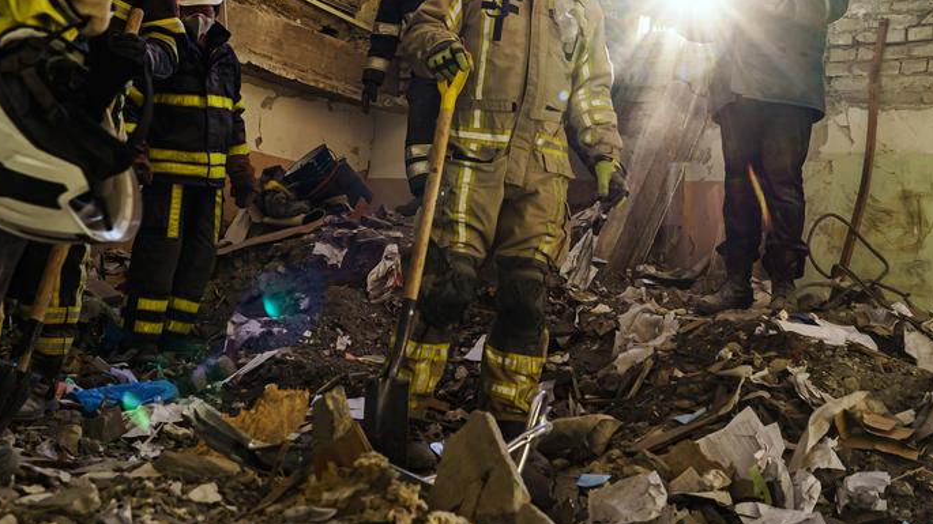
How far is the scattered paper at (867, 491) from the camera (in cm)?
263.7
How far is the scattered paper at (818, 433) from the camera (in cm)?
289.8
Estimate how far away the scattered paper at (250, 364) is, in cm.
384.2
